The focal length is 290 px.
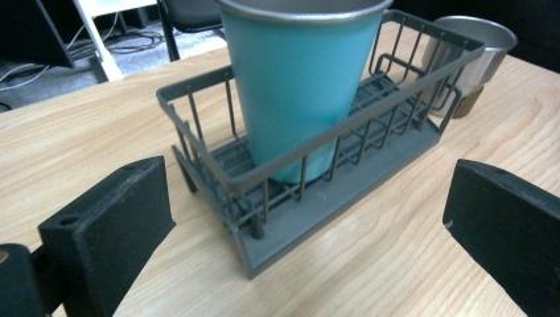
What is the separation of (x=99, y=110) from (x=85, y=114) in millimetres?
15

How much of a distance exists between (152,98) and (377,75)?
0.853 feet

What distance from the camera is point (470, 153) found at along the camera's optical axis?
0.283m

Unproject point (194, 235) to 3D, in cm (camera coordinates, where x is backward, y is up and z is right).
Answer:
(-22.0, -5.9, -6.6)

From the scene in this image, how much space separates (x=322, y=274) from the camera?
0.201 meters

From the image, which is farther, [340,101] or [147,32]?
[147,32]

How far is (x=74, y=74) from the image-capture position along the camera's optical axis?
156.6 cm

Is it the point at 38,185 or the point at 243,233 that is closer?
the point at 243,233

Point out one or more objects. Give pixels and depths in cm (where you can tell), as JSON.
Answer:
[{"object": "dark wire rack", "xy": [370, 165]}, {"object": "teal cup", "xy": [297, 79], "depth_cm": 12.9}]

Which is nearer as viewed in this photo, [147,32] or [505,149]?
[505,149]

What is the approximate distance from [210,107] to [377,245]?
23.0 cm

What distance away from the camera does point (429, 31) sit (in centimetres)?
24.8

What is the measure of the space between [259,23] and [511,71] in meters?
0.439

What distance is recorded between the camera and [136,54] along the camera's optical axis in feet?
5.576

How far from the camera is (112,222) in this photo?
0.206 feet

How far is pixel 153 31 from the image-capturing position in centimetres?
188.5

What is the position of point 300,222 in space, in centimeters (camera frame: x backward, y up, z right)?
(-21.0, -4.7, 1.5)

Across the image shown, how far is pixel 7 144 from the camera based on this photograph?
0.950 ft
